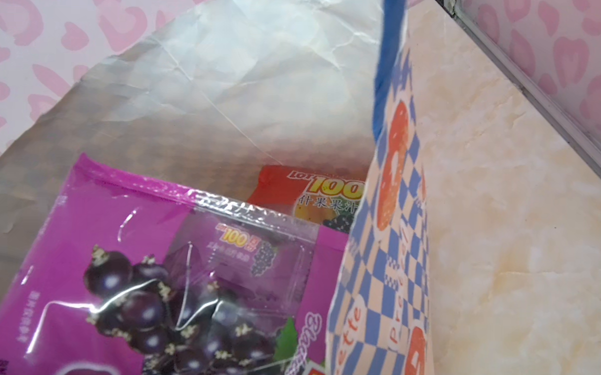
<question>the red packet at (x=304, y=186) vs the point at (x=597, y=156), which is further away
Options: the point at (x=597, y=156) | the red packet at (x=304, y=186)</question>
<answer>the point at (x=597, y=156)</answer>
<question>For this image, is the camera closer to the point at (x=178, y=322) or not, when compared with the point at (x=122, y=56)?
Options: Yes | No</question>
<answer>Yes</answer>
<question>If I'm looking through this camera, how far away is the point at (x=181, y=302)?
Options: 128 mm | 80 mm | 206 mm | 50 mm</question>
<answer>128 mm</answer>
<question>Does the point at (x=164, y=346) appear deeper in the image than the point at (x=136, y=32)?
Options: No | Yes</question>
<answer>No</answer>
